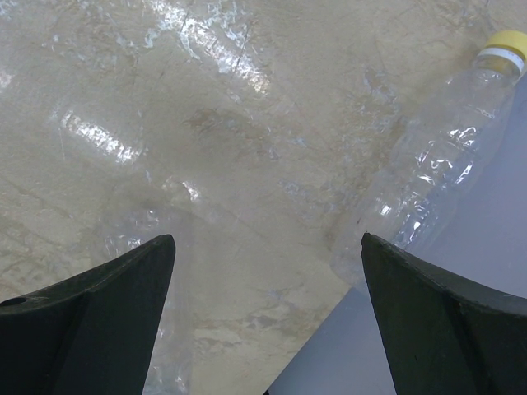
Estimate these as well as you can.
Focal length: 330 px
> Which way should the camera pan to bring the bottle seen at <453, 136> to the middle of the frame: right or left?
Right.
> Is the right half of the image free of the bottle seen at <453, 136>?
No.
